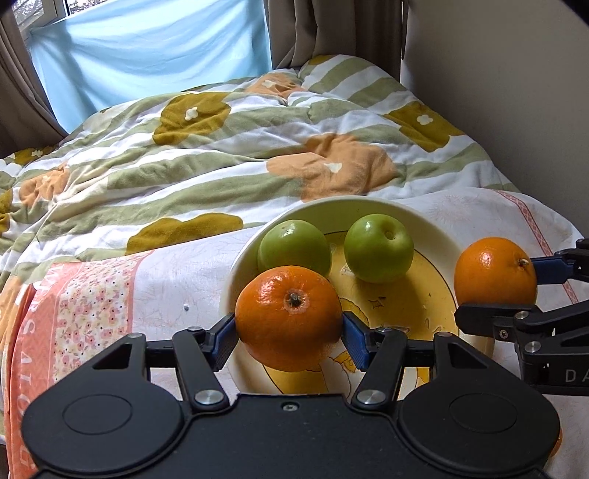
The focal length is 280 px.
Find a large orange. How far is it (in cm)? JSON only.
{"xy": [289, 311], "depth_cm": 12.4}
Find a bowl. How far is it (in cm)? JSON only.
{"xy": [418, 305], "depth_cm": 20.0}
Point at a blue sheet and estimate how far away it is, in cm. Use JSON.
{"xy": [115, 52], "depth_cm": 82.2}
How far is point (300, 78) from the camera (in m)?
0.93
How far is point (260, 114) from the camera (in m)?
0.65
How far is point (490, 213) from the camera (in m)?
0.26
